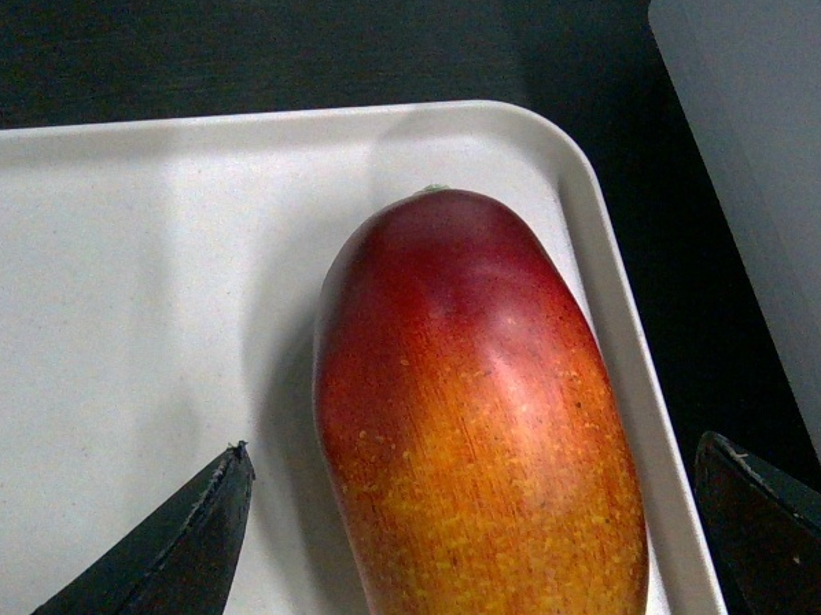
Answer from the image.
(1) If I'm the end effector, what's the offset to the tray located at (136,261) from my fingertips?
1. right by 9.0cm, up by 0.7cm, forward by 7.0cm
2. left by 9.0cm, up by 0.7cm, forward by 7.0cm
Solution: 2
